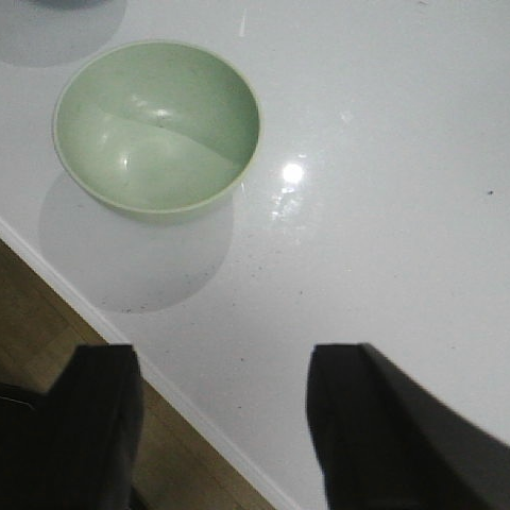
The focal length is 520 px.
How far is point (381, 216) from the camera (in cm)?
38.3
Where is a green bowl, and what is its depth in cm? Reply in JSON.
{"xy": [157, 124], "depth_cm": 40.4}
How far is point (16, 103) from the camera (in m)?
0.407
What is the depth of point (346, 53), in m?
0.444
